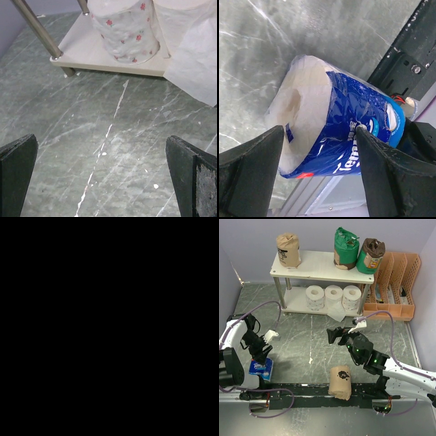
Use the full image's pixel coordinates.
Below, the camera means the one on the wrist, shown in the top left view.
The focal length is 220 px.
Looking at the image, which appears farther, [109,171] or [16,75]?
[16,75]

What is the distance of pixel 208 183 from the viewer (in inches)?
3.50

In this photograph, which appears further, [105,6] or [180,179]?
[105,6]

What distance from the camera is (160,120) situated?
15.77 inches

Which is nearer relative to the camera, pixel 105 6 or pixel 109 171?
pixel 105 6

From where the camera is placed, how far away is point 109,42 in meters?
0.383

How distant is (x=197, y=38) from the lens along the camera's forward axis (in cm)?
31.1

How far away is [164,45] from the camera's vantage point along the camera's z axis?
36.9 centimetres

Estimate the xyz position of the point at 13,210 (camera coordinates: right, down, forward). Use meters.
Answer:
(-0.049, 0.052, 0.110)

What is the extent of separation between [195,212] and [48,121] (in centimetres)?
44.0

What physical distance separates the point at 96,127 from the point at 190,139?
0.183 metres

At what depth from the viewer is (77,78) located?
550 mm

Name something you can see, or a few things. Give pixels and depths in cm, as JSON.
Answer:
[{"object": "loose sheet", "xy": [202, 65], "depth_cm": 32.3}]

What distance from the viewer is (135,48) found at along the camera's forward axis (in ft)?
1.249

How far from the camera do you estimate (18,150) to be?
4.54 inches

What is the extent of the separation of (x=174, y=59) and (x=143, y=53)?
68mm

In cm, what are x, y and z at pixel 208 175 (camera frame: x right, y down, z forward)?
(4.2, 2.8, 9.0)

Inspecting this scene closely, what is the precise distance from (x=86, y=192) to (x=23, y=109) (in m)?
0.293
